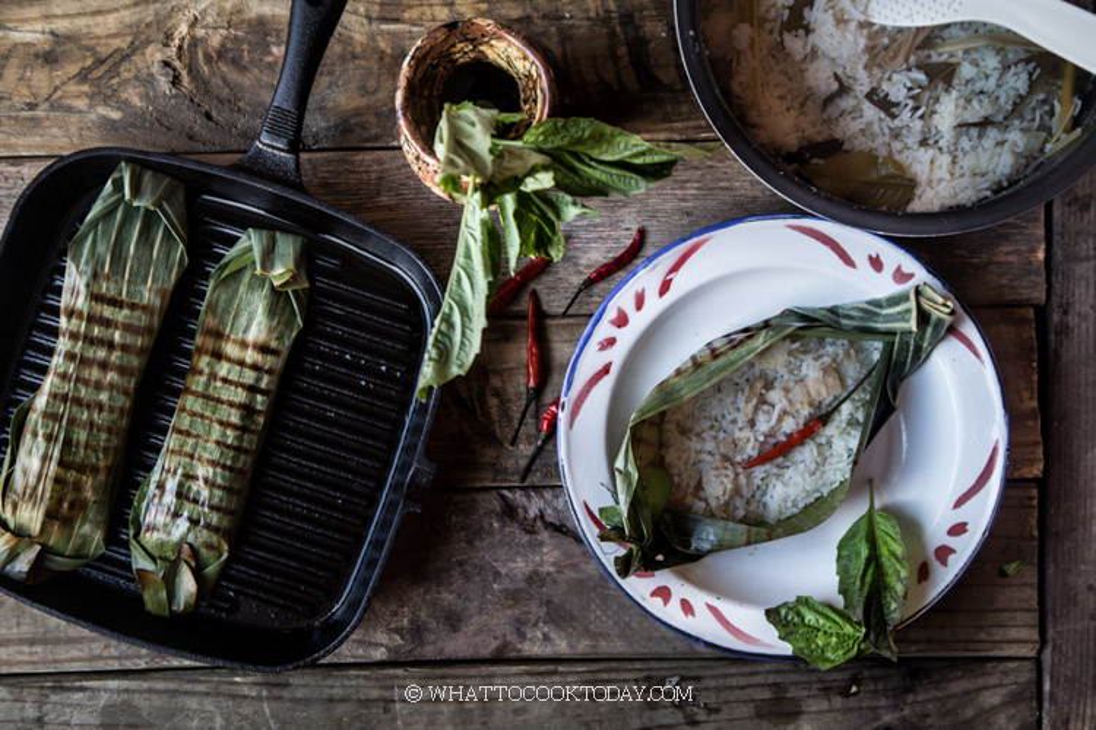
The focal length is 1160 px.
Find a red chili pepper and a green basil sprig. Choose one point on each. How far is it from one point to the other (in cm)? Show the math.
Red chili pepper: at (531, 361), depth ≈ 71.6 cm
Green basil sprig: at (522, 208), depth ≈ 57.6 cm
Gap in the image plane ≈ 7.6 cm
Depth gap = 71.6 - 57.6 = 14.0 cm
Straight-line distance = sqrt(gap in the image plane^2 + depth gap^2) = sqrt(7.6^2 + 14.0^2) = 15.9 cm
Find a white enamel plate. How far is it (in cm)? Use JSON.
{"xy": [900, 462], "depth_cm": 69.6}
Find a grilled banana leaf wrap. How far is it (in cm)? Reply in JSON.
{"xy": [217, 422], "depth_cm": 69.1}
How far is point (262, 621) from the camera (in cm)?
71.3
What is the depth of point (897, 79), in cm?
63.1
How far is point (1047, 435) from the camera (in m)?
0.72
